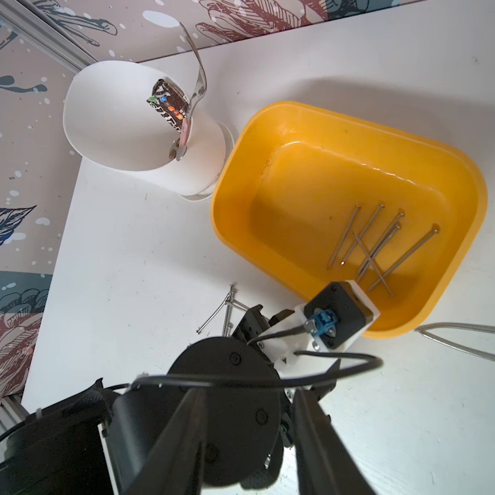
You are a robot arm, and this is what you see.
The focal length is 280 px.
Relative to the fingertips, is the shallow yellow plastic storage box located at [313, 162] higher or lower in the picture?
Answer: higher
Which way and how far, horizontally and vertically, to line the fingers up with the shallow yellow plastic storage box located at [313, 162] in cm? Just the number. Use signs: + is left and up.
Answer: [-7.9, +2.0]
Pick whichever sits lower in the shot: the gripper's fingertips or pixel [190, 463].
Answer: pixel [190, 463]
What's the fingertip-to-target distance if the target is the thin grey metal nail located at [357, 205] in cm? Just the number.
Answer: 26.4
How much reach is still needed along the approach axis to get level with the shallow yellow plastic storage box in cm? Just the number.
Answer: 28.6
